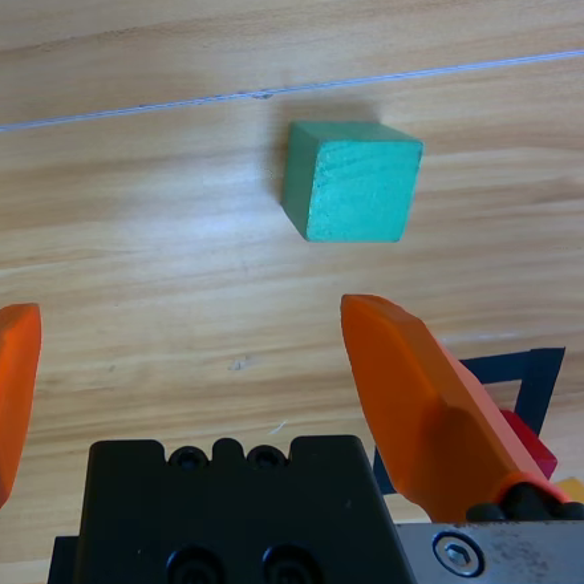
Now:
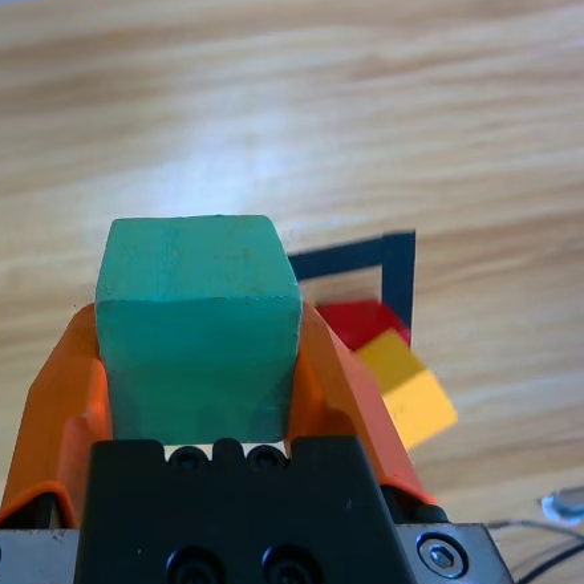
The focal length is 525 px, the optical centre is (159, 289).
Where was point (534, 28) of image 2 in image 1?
out of view
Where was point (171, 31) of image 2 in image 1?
hidden
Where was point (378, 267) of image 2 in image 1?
[518, 381]
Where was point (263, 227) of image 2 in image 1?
moved
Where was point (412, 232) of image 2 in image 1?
[561, 348]
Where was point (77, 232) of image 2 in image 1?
[216, 334]
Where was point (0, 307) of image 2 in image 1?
[124, 399]
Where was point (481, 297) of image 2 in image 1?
out of view
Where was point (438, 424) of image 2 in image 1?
out of view
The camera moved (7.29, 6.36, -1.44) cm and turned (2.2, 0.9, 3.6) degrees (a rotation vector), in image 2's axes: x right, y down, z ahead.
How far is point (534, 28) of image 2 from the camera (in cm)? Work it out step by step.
Same point in image 1: out of view, so can't triangulate
Depth by eye ≈ 26.0 cm
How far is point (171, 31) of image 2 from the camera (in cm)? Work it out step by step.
Same point in image 1: hidden, so can't triangulate
Depth by eye ≈ 25.0 cm
